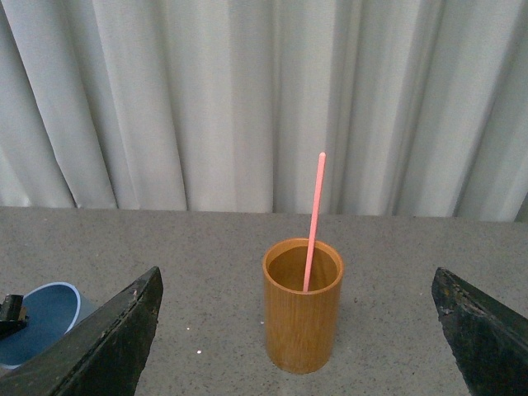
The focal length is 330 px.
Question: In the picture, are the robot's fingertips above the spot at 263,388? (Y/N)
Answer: Y.

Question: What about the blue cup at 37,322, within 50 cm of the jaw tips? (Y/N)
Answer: Y.

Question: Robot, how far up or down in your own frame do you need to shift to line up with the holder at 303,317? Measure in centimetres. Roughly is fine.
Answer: down 18

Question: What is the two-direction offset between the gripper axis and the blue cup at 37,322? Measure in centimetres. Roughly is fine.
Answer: left 24 and down 20

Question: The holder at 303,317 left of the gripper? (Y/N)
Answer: N.

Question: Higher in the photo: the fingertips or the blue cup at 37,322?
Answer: The fingertips.

